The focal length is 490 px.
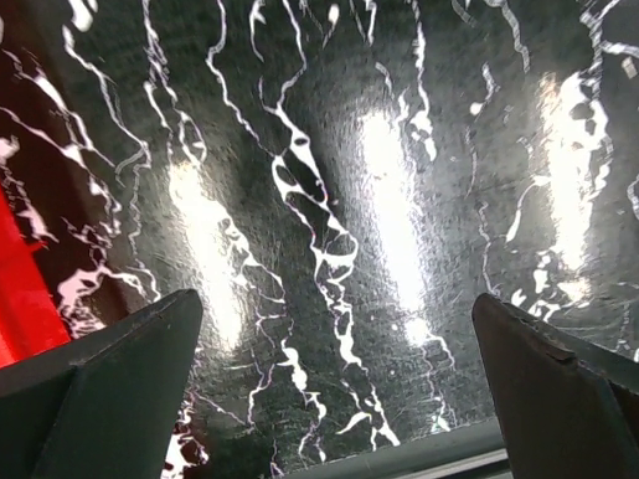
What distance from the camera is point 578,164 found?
0.892 feet

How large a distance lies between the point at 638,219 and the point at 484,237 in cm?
9.8

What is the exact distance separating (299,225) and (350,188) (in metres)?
0.035

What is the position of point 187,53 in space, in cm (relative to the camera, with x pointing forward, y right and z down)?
(24.5, -6.5, -9.3)

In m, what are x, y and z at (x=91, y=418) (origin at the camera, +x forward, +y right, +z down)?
(0.088, -0.041, 0.032)

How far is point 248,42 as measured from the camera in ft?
0.806

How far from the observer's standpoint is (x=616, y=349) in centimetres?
30.2

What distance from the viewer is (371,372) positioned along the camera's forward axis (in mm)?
294

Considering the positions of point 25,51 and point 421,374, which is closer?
point 25,51

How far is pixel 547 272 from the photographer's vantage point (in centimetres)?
28.6

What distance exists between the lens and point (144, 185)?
0.258 m

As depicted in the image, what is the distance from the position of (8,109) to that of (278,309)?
0.171m

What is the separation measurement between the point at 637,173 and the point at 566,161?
46 millimetres

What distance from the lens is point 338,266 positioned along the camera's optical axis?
0.906 feet

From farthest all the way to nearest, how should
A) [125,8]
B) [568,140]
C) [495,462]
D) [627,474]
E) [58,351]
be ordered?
[495,462]
[568,140]
[125,8]
[58,351]
[627,474]

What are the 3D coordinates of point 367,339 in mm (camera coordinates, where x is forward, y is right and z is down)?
(288, 29, 60)

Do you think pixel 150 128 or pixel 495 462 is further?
pixel 495 462

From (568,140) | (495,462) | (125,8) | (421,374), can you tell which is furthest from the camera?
(495,462)

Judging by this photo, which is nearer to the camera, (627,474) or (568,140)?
(627,474)

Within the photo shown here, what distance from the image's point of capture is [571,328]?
296mm

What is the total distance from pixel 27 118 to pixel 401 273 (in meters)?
0.211

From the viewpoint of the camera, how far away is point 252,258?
0.891ft
